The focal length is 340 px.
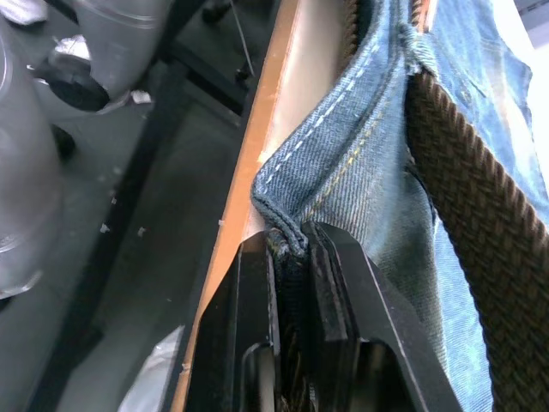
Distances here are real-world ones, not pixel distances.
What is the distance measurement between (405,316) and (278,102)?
0.345 feet

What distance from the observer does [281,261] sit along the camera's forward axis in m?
0.082

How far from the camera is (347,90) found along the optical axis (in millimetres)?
112

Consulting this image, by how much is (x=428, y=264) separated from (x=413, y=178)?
1.39 inches

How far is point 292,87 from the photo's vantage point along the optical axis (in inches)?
5.85

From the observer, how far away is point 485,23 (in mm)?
322

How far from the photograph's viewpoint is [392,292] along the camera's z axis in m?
0.067

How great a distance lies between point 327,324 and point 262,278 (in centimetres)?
1.7

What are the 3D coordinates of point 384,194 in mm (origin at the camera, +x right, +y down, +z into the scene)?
(40, -3, 123)

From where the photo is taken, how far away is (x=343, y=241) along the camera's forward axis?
8.0cm

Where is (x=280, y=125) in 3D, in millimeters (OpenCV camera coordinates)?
(2, -31, 139)

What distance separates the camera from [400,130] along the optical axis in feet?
0.425

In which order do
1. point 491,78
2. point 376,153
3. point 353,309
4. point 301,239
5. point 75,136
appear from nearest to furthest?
point 353,309 → point 301,239 → point 376,153 → point 491,78 → point 75,136

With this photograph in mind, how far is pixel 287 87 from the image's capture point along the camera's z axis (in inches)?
5.74

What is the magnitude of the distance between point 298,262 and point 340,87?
0.203 ft

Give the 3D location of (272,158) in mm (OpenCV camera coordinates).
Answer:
(-1, -13, 97)

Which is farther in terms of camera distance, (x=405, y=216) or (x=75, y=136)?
(x=75, y=136)

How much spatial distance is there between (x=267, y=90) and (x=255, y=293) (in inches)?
4.34

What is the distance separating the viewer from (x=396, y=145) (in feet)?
0.421

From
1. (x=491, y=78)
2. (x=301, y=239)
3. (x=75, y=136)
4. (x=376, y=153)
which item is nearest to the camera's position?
(x=301, y=239)

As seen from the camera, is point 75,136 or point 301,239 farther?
point 75,136

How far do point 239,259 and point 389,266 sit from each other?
0.072 m
